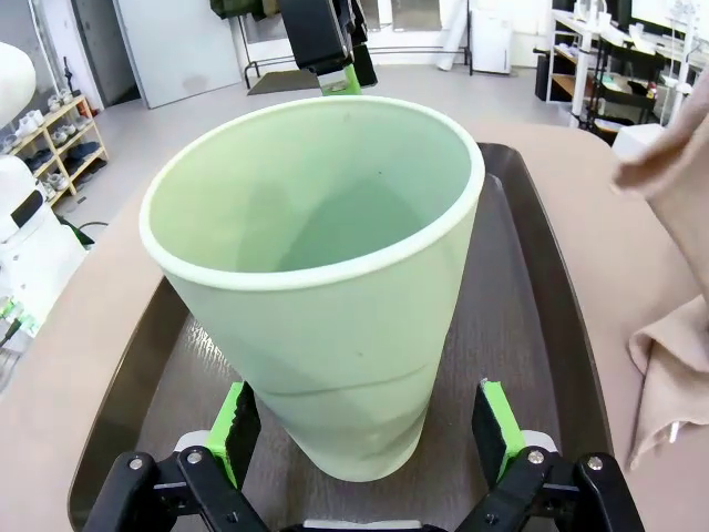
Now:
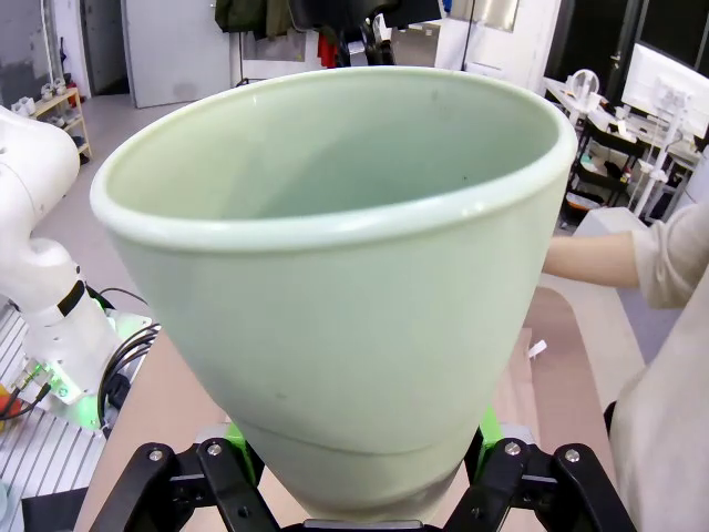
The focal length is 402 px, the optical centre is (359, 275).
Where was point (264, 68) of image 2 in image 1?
[270, 48]
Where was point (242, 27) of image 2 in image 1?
[239, 10]
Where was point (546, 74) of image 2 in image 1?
[554, 6]
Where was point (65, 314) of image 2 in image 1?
[21, 225]
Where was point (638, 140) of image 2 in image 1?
[657, 53]
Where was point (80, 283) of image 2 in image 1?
[37, 193]
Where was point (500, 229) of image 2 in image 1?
moved
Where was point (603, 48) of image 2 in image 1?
out of view
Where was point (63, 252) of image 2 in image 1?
[20, 163]
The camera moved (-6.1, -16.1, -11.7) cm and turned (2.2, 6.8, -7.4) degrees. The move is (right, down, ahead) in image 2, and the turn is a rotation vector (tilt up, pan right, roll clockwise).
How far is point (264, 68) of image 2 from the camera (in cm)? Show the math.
In image 1: (270, 48)
Lens distortion: too large to triangulate
Estimated depth ≈ 341.8 cm
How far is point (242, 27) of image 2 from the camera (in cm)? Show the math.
In image 1: (239, 10)
Lens distortion: too large to triangulate
Estimated depth ≈ 285.6 cm
